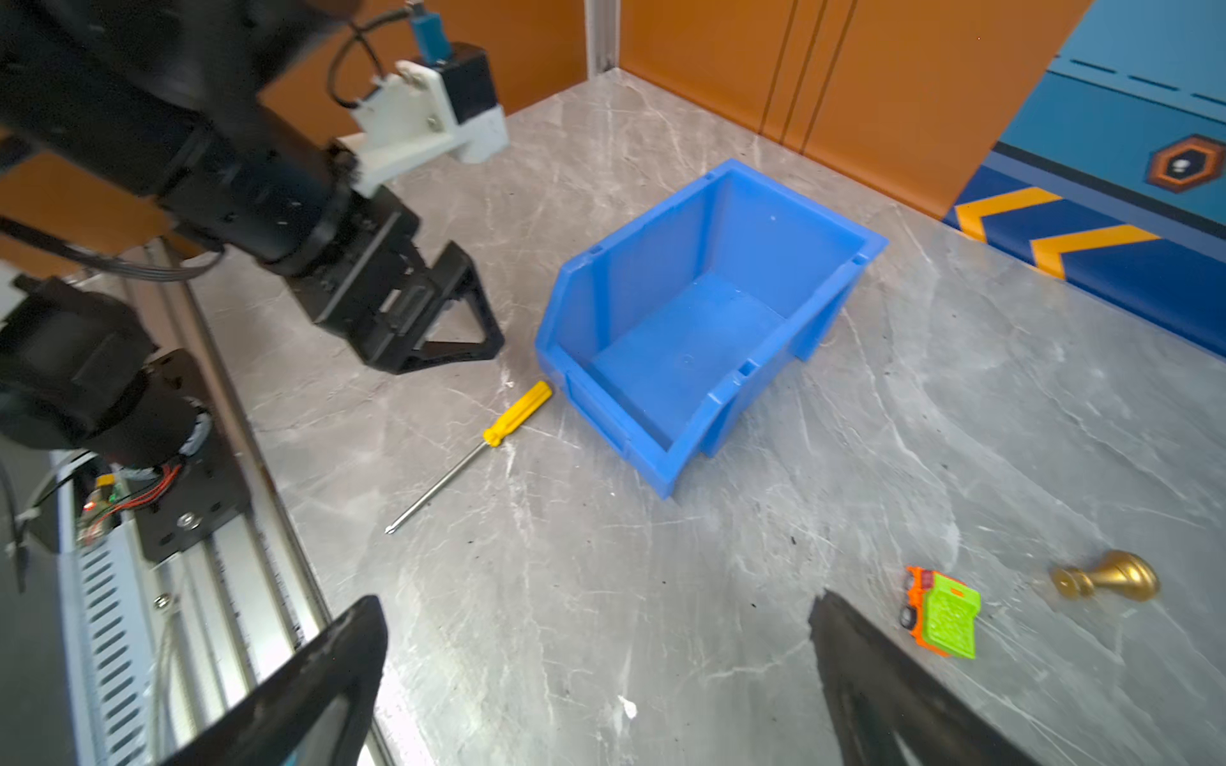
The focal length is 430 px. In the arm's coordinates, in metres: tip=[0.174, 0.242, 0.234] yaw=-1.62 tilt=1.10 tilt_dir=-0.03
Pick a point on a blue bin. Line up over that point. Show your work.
Blue bin: pixel (712, 291)
Where the gripper would land: (608, 673)
Error right in the picture ~ 0.117 m
Error up in the picture ~ 0.318 m
Picture right, in the arm's axes = (cos(yaw), sin(yaw)) = (cos(-1.62), sin(-1.62)) = (-0.049, -0.999)
Picture up, in the arm's axes = (-sin(yaw), cos(yaw)) = (0.999, -0.049)
Move = error right * picture right + error up * picture up = 0.117 * (-0.049, -0.999) + 0.318 * (0.999, -0.049) = (0.312, -0.132) m
Target = tip + move = (0.174, 0.242) + (0.312, -0.132) = (0.486, 0.110) m
Distance to move = sqrt(0.312**2 + (-0.132)**2) = 0.339 m
Lined up before the move (within 0.02 m)? 0.339 >= 0.02, so no
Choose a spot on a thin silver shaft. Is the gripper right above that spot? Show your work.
Thin silver shaft: pixel (483, 445)
Where the gripper would land: (608, 673)
Error right in the picture ~ -0.105 m
Error up in the picture ~ 0.154 m
Picture right, in the arm's axes = (cos(yaw), sin(yaw)) = (cos(-1.62), sin(-1.62)) = (-0.049, -0.999)
Picture up, in the arm's axes = (-sin(yaw), cos(yaw)) = (0.999, -0.049)
Move = error right * picture right + error up * picture up = -0.105 * (-0.049, -0.999) + 0.154 * (0.999, -0.049) = (0.159, 0.097) m
Target = tip + move = (0.174, 0.242) + (0.159, 0.097) = (0.333, 0.339) m
Distance to move = sqrt(0.159**2 + 0.097**2) = 0.186 m
Lined up (within 0.02 m)? 0.186 >= 0.02, so no
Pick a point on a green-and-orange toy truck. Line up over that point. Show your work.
Green-and-orange toy truck: pixel (942, 604)
Where the gripper would land: (608, 673)
Error right in the picture ~ 0.211 m
Error up in the picture ~ 0.030 m
Picture right, in the arm's axes = (cos(yaw), sin(yaw)) = (cos(-1.62), sin(-1.62)) = (-0.049, -0.999)
Picture up, in the arm's axes = (-sin(yaw), cos(yaw)) = (0.999, -0.049)
Move = error right * picture right + error up * picture up = 0.211 * (-0.049, -0.999) + 0.030 * (0.999, -0.049) = (0.020, -0.212) m
Target = tip + move = (0.174, 0.242) + (0.020, -0.212) = (0.194, 0.030) m
Distance to move = sqrt(0.020**2 + (-0.212)**2) = 0.213 m
Lined up before the move (within 0.02 m)? 0.213 >= 0.02, so no
